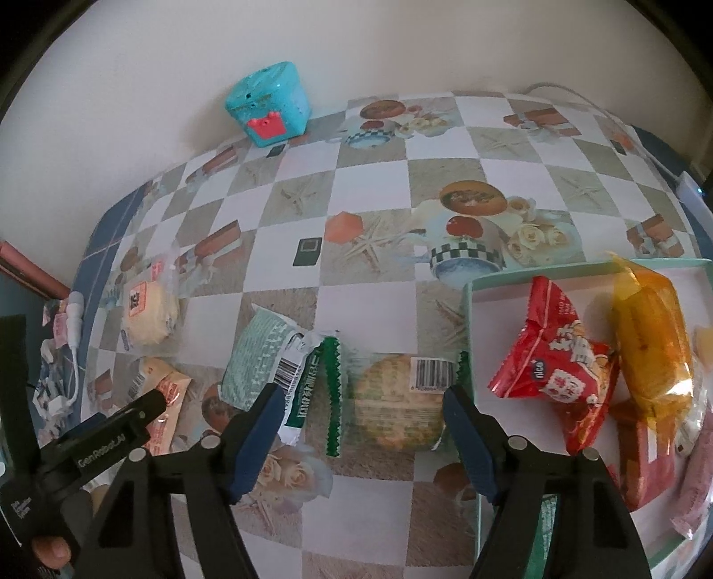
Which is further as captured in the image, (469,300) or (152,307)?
(152,307)

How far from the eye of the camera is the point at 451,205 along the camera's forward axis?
190 millimetres

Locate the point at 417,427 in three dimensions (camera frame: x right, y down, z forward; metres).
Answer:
(0.027, 0.055, 0.124)

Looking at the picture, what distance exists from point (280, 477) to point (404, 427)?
9.1cm

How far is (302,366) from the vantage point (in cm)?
14.4

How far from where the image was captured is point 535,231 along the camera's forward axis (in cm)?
16.7

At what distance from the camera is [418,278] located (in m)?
0.175

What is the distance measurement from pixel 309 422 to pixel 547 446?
0.145 m

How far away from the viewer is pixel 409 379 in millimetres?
134

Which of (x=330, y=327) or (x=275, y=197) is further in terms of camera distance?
(x=275, y=197)

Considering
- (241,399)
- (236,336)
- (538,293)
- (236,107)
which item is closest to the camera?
(538,293)

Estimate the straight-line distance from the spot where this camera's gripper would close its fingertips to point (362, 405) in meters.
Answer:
0.009

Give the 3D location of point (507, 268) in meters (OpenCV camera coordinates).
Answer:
(0.098, -0.031, 0.163)

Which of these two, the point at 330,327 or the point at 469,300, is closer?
the point at 469,300

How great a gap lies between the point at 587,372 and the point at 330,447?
0.136 meters

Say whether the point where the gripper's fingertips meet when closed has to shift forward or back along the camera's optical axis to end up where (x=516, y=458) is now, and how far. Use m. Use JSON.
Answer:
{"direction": "back", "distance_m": 0.069}

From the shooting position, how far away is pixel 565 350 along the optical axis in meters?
0.101

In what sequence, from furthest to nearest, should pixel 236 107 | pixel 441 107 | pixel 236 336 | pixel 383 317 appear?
pixel 441 107 → pixel 236 107 → pixel 236 336 → pixel 383 317

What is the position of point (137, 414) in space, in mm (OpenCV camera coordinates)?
(-144, 65, 124)

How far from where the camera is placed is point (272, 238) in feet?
0.714

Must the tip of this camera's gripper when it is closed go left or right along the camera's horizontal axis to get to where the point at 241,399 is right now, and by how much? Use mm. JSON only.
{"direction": "left", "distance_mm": 72}

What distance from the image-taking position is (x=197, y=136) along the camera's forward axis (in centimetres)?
31.5

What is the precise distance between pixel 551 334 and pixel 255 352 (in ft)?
0.528

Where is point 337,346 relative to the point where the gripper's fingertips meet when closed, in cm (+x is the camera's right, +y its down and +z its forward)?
(-1.5, -1.8, 2.4)

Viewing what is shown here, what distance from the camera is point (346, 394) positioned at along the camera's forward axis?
0.147m

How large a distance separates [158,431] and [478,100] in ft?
1.531

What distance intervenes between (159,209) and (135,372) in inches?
9.68
